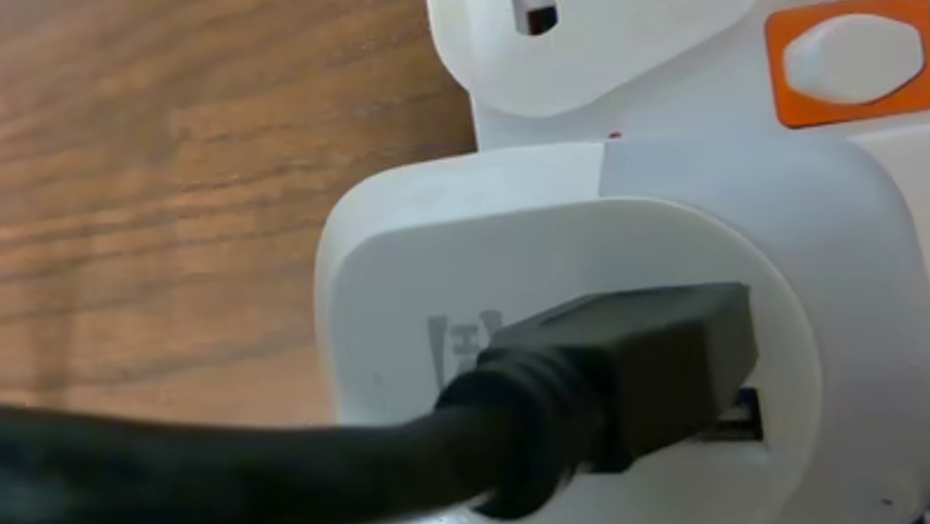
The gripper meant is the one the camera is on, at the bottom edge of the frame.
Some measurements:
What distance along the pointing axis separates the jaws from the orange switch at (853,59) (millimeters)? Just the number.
26
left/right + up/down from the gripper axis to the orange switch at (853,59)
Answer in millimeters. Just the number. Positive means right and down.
49, -50
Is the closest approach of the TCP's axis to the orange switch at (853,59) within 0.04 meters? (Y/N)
N
